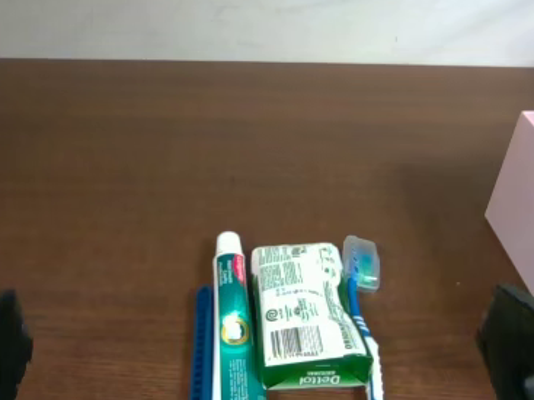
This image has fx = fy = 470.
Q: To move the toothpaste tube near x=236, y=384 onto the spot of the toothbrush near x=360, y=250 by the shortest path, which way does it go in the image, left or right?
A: Right.
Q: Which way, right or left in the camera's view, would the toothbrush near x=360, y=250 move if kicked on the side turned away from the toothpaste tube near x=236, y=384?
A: Left.
